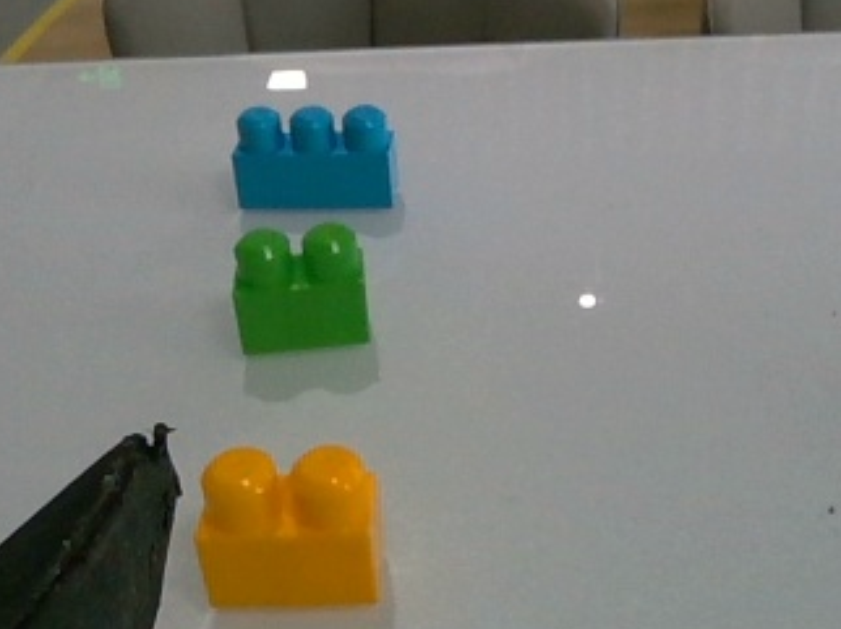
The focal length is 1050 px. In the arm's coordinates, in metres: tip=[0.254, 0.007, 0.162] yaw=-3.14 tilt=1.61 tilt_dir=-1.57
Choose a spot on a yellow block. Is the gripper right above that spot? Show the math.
Yellow block: pixel (291, 525)
Going straight down, the gripper lands: below the picture
Offset right in the picture ~ -0.068 m
Offset up in the picture ~ 0.193 m
Picture right, in the arm's axes = (cos(yaw), sin(yaw)) = (cos(-3.14), sin(-3.14)) = (-1.000, -0.002)
Picture up, in the arm's axes = (-sin(yaw), cos(yaw)) = (0.002, -1.000)
Move = offset right * picture right + offset up * picture up = -0.068 * (-1.000, -0.002) + 0.193 * (0.002, -1.000) = (0.068, -0.193) m
Goal = tip + move = (0.254, 0.007) + (0.068, -0.193) = (0.322, -0.186) m
Distance to move = sqrt(0.068**2 + (-0.193)**2) = 0.205 m
Lined up (within 0.02 m)? 0.205 >= 0.02, so no
